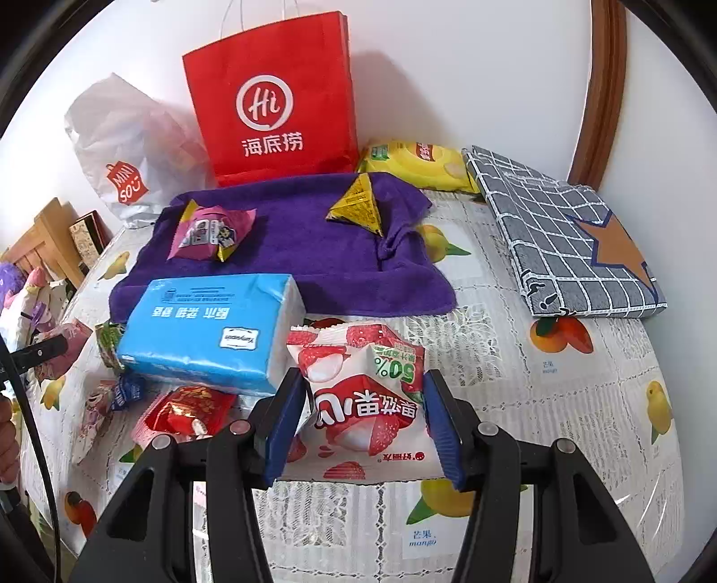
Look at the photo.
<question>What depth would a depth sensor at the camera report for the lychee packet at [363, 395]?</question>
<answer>9.3 cm.</answer>
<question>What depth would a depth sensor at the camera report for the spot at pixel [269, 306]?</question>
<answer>17.9 cm.</answer>
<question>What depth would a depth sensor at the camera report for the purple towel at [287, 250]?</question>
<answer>29.8 cm.</answer>
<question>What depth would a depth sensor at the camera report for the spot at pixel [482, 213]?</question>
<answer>34.0 cm.</answer>
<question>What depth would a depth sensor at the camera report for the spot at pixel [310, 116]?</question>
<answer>28.8 cm.</answer>
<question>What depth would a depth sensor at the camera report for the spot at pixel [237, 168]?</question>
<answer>35.1 cm.</answer>
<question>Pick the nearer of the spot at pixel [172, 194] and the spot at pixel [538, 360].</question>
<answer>The spot at pixel [538, 360].</answer>
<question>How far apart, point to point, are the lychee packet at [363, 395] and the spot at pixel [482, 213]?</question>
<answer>33.5 cm.</answer>
